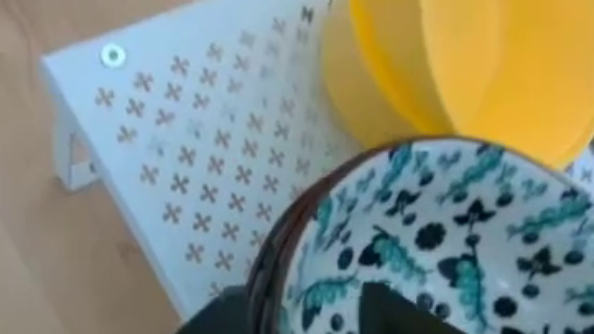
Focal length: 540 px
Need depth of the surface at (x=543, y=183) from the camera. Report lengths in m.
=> Depth: 0.159 metres.
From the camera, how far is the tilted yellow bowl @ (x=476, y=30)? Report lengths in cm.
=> It's about 24.5 centimetres away.
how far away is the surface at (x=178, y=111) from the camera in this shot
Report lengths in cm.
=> Its depth is about 19.7 centimetres.
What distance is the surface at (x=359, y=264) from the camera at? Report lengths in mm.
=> About 158 millimetres.
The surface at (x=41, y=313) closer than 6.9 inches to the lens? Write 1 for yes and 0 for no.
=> 0
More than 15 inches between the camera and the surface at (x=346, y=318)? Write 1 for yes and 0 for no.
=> 0
